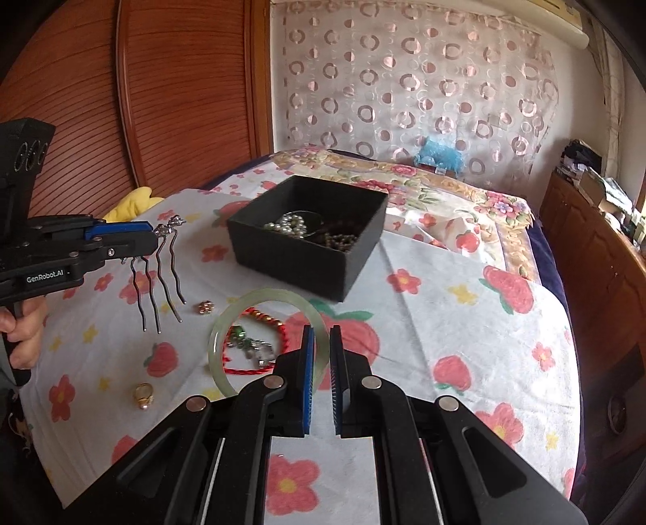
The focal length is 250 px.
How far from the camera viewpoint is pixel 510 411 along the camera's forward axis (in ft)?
0.434

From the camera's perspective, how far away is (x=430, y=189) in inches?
41.89

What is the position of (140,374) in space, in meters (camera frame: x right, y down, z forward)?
(-0.156, 0.087, 0.157)

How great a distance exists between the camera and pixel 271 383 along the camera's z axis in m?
0.078

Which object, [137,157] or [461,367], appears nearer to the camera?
[461,367]

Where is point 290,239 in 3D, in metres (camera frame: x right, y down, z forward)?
(-0.025, -0.026, 0.199)

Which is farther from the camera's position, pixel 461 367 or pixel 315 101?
pixel 315 101

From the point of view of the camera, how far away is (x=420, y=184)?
1.103 meters

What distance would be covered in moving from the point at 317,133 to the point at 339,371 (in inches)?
88.69

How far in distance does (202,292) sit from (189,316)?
31mm

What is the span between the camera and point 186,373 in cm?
16.5

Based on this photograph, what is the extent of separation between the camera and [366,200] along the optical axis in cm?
27.6

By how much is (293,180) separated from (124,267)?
0.849 feet

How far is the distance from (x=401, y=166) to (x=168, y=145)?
1137 millimetres

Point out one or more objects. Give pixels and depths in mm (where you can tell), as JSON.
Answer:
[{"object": "open black box", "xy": [283, 259], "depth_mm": 219}, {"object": "strawberry-print cloth", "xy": [444, 307], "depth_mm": 216}, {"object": "small flower earring", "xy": [205, 308], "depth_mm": 210}, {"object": "pale green jade bangle", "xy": [226, 327]}, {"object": "gold ring", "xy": [144, 395]}]

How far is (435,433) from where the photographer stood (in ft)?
0.201

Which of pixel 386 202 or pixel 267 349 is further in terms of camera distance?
pixel 386 202

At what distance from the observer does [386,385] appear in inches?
3.03
